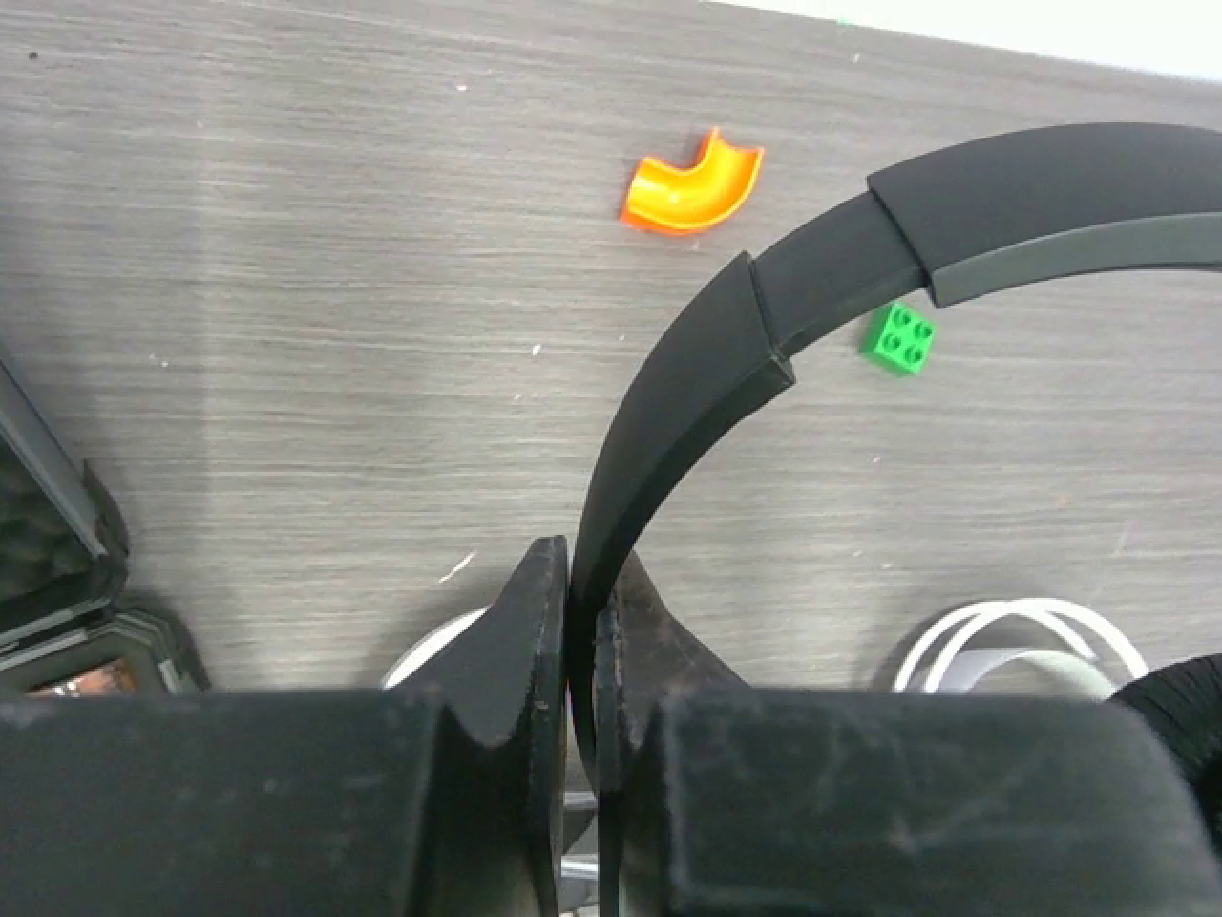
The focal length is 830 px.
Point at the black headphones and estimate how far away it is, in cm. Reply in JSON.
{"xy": [1022, 209], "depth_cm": 8.2}
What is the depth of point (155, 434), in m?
0.40
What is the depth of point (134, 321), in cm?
40.0
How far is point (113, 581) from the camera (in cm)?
34.1
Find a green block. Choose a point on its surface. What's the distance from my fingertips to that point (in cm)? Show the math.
Where the fingertips would meet: pixel (577, 562), depth ≈ 14.9 cm
Green block: pixel (898, 339), depth ≈ 48.1 cm
Forward = object depth - fingertip depth = 48.1 - 14.9 = 33.2 cm
Right of the fingertips ≈ 18.2 cm
Down from the fingertips ≈ -9.1 cm
Distance = sqrt(forward^2 + right^2 + down^2) = sqrt(33.2^2 + 18.2^2 + (-9.1)^2) = 38.9 cm
